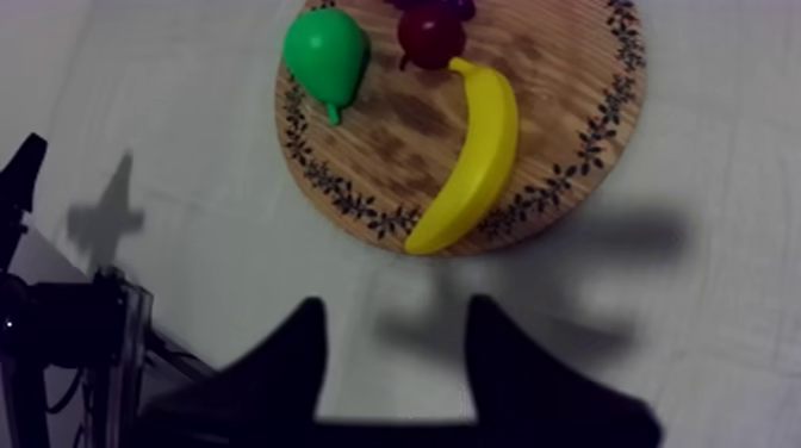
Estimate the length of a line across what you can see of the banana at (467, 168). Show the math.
Actual size ≈ 12.3 cm
Edge pixels: (448, 246), (493, 68)
Size in pixels = sqrt((493 - 448)^2 + (246 - 68)^2) = 184 px
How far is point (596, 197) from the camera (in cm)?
29.4
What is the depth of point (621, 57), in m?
0.284
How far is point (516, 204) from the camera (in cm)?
30.3
